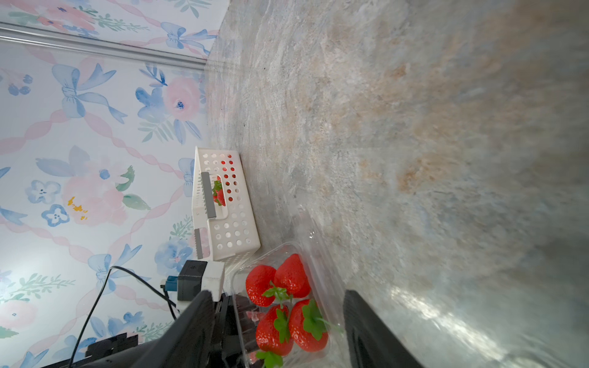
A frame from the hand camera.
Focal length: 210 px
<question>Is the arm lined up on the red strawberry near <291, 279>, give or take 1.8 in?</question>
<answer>No</answer>
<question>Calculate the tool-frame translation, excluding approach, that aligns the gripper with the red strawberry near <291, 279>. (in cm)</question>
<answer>Right 0.9 cm and down 9.3 cm</answer>
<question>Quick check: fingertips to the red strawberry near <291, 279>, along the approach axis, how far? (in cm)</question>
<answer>About 9.1 cm</answer>
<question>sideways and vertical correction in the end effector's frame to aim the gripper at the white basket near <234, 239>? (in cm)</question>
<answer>Left 8.0 cm and down 14.1 cm</answer>
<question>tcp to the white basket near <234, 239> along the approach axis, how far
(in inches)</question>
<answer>About 8.0 in</answer>
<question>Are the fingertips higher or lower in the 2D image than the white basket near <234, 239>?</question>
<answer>Lower</answer>
